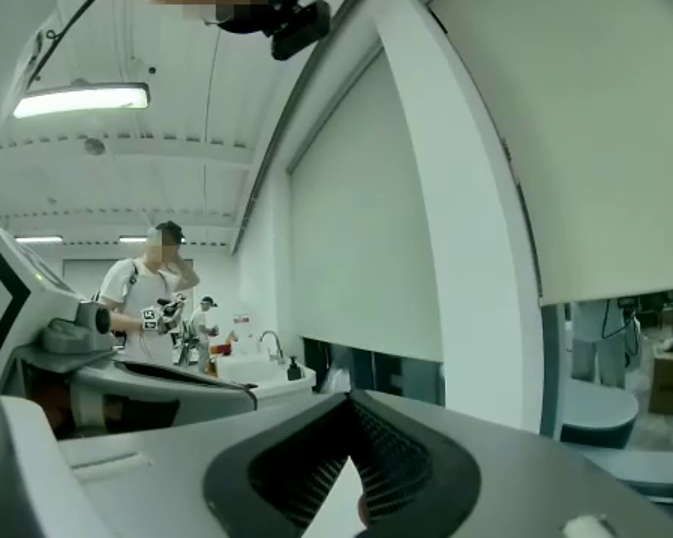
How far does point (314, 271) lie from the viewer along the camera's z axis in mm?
1622

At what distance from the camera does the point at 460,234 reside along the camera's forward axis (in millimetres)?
502

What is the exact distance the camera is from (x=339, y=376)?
152.3 cm

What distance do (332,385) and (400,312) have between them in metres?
0.967

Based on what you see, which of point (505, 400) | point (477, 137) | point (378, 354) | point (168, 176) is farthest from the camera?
point (168, 176)

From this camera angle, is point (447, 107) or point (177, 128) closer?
point (447, 107)

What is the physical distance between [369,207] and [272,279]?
129.8cm

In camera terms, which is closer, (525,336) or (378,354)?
(525,336)

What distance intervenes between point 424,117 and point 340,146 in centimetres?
82.2

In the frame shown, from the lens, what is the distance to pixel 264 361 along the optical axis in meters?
1.560

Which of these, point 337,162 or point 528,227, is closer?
point 528,227

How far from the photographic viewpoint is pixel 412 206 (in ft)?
2.694

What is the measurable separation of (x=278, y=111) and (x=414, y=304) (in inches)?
68.42

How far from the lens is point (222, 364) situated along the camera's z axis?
1474mm

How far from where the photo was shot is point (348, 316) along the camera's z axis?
1216mm

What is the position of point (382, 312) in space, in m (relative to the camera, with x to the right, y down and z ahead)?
(0.204, 0.191, 0.969)

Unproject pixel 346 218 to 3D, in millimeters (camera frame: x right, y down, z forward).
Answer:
(56, -282, 1235)

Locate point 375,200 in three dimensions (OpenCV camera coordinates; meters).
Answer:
(0.178, -0.322, 1.023)

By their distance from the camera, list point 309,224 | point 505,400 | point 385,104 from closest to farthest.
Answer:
1. point 505,400
2. point 385,104
3. point 309,224

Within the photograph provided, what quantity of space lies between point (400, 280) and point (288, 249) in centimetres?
140.2

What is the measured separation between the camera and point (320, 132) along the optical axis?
1.590 meters

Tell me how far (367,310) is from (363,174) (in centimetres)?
68.3

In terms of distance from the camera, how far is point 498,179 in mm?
438
